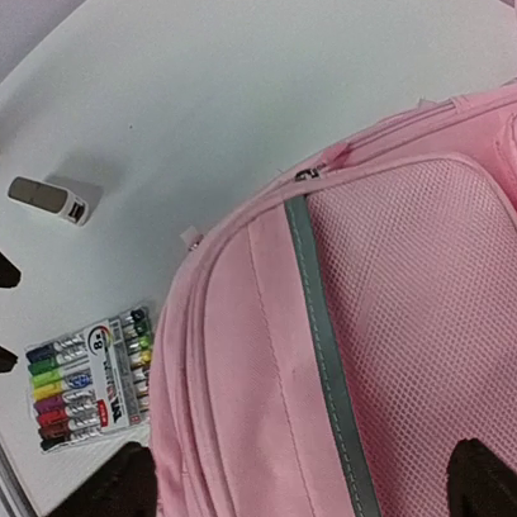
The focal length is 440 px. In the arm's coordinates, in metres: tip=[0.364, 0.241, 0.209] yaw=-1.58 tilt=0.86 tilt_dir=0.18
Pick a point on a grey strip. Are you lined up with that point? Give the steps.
Grey strip: pixel (331, 368)
Spot straight below the gripper: (352, 442)
Offset right in the picture ≈ -0.008 m
Offset up in the picture ≈ 0.031 m
Picture right, in the arm's axes = (cos(yaw), sin(yaw)) = (cos(-1.58), sin(-1.58)) = (-0.009, -1.000)
Picture up, in the arm's axes = (-sin(yaw), cos(yaw)) = (1.000, -0.009)
Move = offset right × picture right + offset up × picture up = -0.008 × (-0.009, -1.000) + 0.031 × (1.000, -0.009) = (0.031, 0.008) m
Goal = tip + move = (0.364, 0.241) + (0.031, 0.008) = (0.395, 0.249) m
Distance to move = √(0.031² + 0.008²) = 0.032 m
Lined up (within 0.02 m)? 0.032 ≥ 0.02, so no
